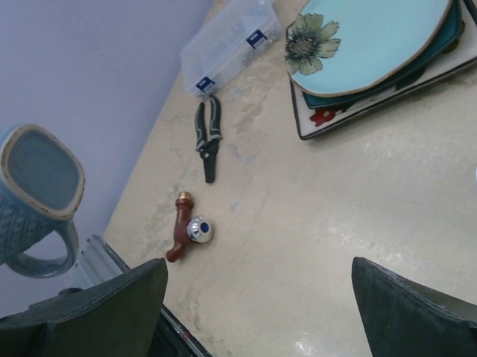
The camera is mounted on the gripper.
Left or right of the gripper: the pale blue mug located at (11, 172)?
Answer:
Left.
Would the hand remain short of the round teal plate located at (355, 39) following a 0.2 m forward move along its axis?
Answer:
Yes.
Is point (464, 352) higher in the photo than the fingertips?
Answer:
No.
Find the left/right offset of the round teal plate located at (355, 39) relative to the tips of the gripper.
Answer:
Right: 0.118 m.
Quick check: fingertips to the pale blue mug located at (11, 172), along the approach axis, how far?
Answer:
~0.012 m.
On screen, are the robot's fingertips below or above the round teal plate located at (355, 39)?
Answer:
Below.
